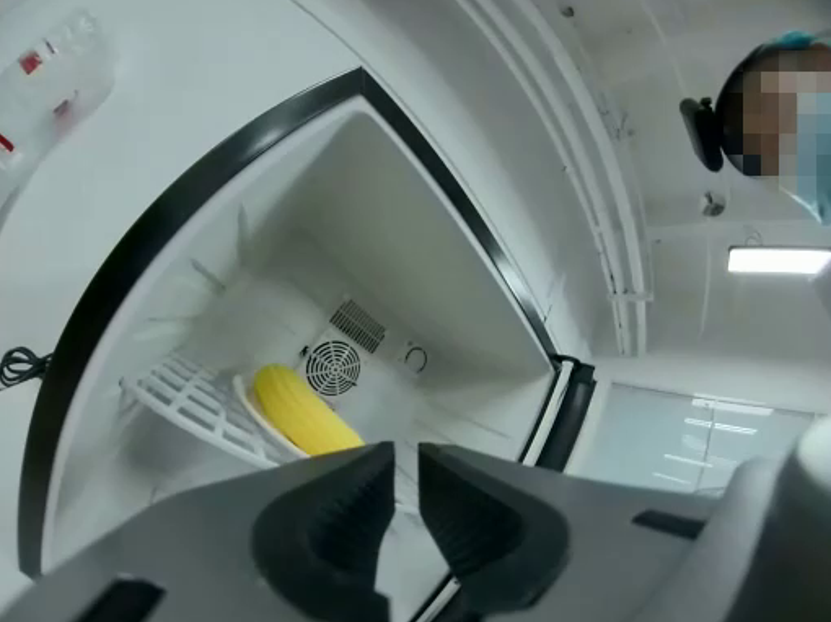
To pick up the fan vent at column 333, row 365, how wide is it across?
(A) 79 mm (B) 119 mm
(A)

